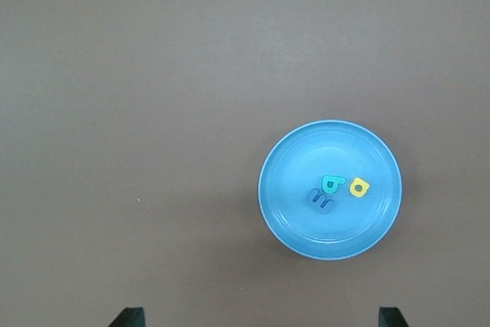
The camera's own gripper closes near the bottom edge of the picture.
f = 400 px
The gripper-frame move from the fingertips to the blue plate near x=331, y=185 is three inches to the right, zero inches up and sixteen inches forward.
